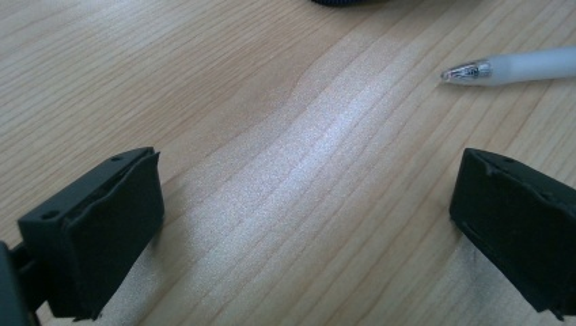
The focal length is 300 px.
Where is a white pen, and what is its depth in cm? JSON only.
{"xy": [500, 69], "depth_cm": 10.9}
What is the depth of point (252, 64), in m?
0.119
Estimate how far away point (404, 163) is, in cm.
10.3
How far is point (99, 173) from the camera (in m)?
0.067
